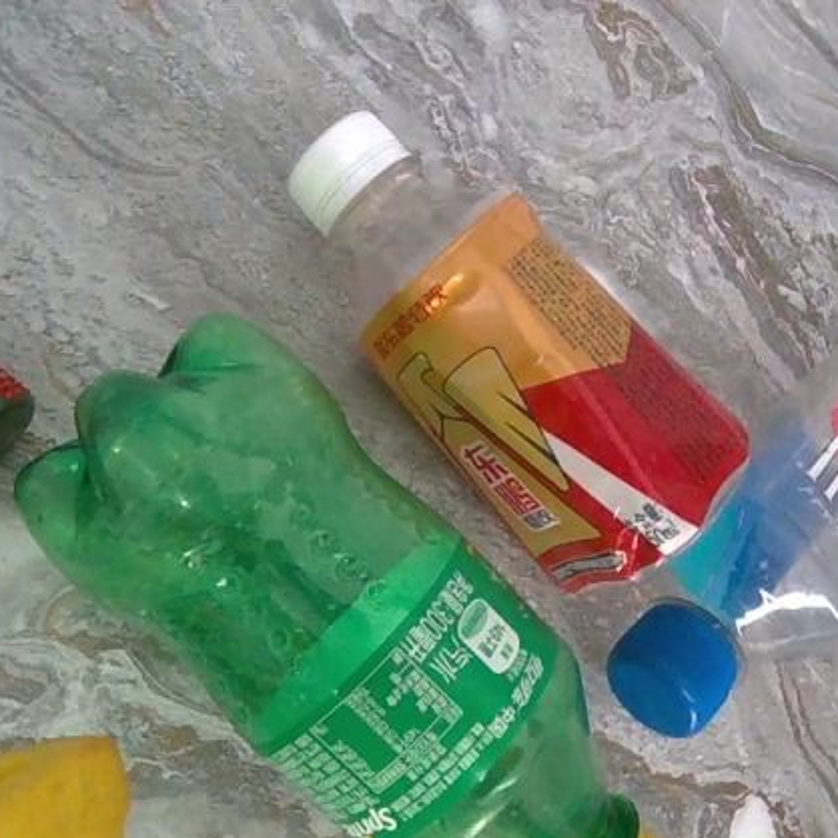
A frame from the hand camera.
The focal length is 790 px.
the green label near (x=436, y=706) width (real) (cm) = 3.0
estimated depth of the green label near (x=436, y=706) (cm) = 14.3
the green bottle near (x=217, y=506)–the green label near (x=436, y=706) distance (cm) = 5.3
